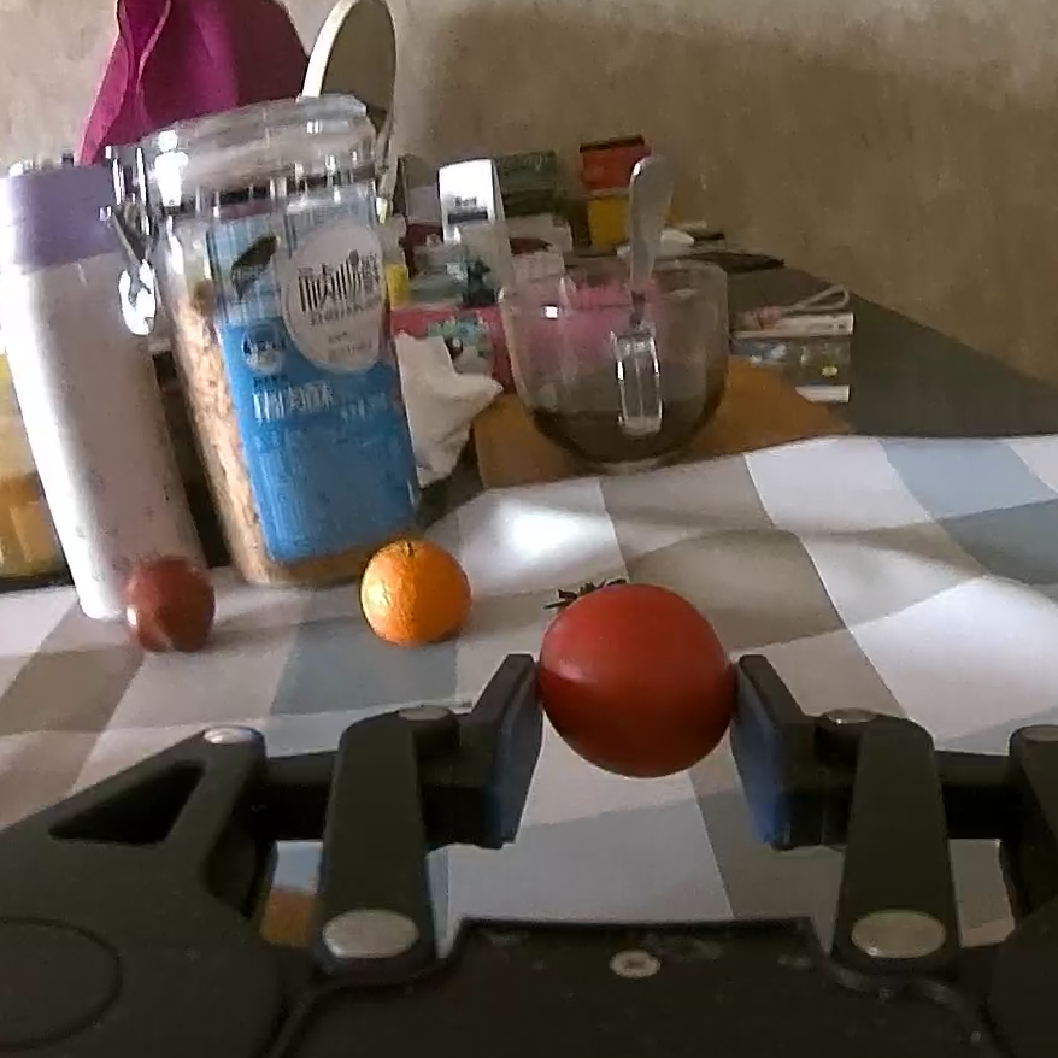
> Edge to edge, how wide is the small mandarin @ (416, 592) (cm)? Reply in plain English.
Side to side, the width of the small mandarin @ (416, 592) is about 4 centimeters.
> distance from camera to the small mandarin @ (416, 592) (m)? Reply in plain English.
The distance from the camera to the small mandarin @ (416, 592) is 0.30 meters.
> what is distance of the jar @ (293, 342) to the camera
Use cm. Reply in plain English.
The z-distance from the camera to the jar @ (293, 342) is 32 centimeters.
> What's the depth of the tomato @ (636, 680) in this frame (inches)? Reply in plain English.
The tomato @ (636, 680) has a depth from the camera of 5 inches.
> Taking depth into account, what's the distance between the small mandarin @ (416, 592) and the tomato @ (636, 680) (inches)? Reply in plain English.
The straight-line distance between the small mandarin @ (416, 592) and the tomato @ (636, 680) is 7 inches.
